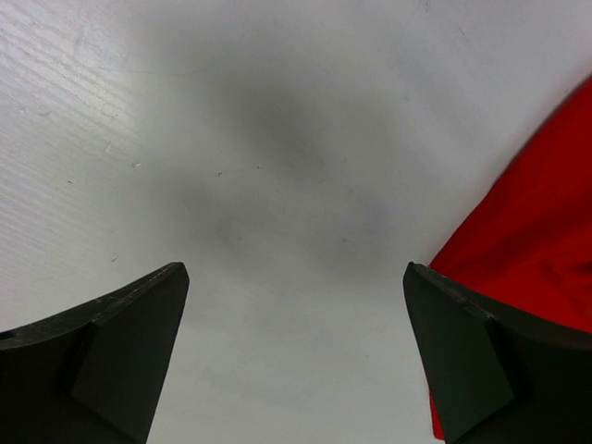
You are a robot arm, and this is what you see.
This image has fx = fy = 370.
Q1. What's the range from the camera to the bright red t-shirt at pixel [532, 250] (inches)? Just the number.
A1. 7.3

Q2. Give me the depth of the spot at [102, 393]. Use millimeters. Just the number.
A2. 87

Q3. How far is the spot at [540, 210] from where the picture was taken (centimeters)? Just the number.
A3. 18.8

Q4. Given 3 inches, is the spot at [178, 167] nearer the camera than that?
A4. no

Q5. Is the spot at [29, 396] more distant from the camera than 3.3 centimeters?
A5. yes

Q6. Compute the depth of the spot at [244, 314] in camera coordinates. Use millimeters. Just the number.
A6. 211

